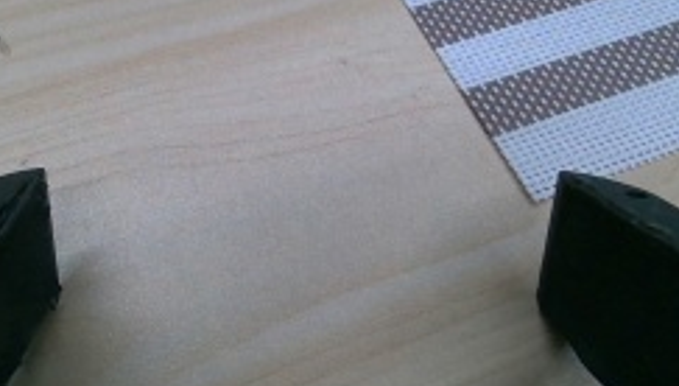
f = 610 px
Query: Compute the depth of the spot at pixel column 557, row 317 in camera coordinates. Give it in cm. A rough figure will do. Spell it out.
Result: ten centimetres
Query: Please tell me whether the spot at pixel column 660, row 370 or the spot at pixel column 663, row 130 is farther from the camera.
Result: the spot at pixel column 663, row 130
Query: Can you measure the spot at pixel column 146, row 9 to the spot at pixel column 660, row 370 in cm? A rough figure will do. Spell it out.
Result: eleven centimetres
